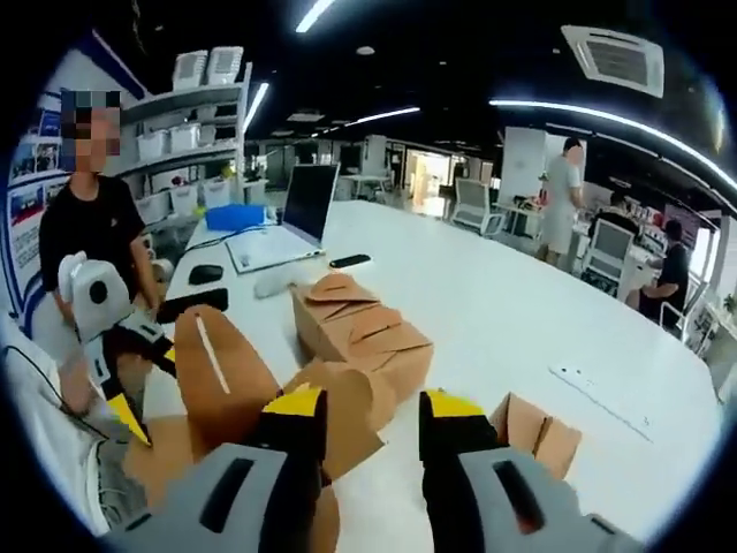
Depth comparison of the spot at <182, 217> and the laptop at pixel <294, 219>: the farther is the spot at <182, 217>.
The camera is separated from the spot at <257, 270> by 22.6 inches.
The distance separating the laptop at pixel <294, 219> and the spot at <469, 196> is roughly 89.4 inches.
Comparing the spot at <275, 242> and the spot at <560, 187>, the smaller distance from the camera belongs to the spot at <275, 242>.
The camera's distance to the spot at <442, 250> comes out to 31.6 inches.
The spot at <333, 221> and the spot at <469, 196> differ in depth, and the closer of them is the spot at <333, 221>.
